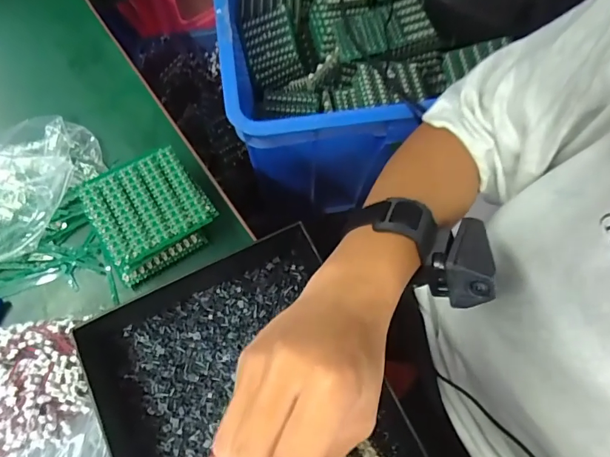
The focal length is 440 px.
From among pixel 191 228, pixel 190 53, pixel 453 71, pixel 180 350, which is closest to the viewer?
pixel 180 350

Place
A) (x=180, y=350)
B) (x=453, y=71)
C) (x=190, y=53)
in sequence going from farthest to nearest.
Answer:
(x=190, y=53) → (x=453, y=71) → (x=180, y=350)

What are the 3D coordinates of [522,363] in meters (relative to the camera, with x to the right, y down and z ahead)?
(0.187, 0.116, 0.375)

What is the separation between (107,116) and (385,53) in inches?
14.41

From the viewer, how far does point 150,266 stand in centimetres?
39.1

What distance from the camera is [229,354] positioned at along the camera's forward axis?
349mm

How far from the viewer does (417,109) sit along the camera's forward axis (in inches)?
20.00

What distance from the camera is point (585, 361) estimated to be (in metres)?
0.293

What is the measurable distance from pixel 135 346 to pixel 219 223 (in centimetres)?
13.2

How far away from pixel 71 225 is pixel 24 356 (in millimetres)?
131

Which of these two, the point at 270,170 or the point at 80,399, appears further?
the point at 270,170

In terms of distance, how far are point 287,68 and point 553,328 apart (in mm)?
547

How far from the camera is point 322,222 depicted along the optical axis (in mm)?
842

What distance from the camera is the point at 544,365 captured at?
0.339m

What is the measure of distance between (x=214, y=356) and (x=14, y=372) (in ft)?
0.458

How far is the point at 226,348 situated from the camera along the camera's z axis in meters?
0.350

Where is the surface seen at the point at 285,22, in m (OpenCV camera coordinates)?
(-0.031, -0.320, 0.677)

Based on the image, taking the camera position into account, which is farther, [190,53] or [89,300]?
[190,53]

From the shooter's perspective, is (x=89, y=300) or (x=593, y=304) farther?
(x=89, y=300)

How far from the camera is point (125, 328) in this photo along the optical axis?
0.350 m

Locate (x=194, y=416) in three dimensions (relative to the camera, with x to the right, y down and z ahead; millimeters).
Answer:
(-84, 144, 332)

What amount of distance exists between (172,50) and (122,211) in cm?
71.3

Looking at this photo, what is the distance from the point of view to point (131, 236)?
37.2 cm
